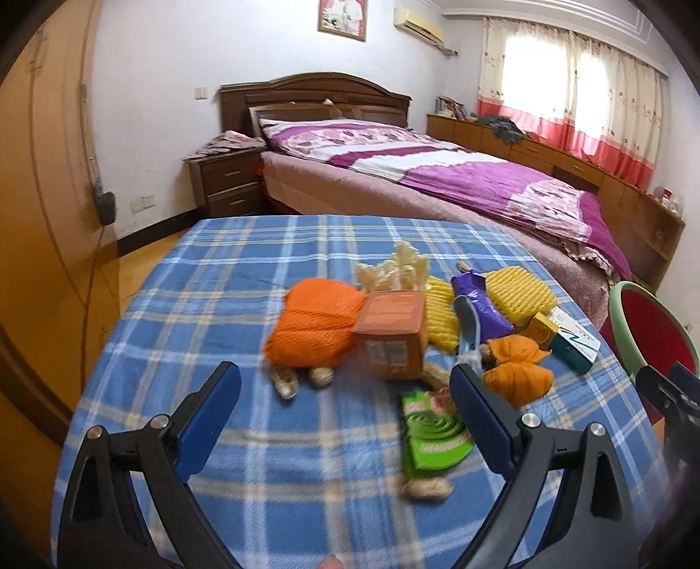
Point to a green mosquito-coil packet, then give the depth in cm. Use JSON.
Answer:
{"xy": [433, 433], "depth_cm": 14.7}

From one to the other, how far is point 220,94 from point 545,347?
81.49 inches

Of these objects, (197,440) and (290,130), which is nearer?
(197,440)

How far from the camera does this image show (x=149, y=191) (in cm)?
134.3

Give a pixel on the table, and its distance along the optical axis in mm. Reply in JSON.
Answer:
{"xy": [245, 272], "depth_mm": 294}

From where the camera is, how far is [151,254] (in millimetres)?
1412

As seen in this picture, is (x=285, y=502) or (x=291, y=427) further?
(x=291, y=427)

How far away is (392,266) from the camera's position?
24.8 centimetres

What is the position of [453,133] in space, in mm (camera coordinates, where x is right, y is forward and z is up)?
(1312, 2730, 1924)

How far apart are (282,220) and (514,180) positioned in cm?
127.0

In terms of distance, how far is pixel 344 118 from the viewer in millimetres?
2003

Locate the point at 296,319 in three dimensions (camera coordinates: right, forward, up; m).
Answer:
(-0.036, 0.192, -0.021)

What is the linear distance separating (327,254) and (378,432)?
22.6cm

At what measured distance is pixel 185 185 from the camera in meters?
1.511

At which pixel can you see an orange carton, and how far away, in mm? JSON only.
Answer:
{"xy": [392, 339], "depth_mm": 165}

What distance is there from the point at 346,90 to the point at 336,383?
2.519m

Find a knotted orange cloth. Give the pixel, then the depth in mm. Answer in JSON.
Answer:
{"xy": [516, 366], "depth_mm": 162}

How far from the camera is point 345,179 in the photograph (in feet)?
3.553

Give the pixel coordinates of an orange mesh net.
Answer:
(313, 328)

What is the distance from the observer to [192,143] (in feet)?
4.577

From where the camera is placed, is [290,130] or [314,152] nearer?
[314,152]

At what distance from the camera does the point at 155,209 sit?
4.695 feet
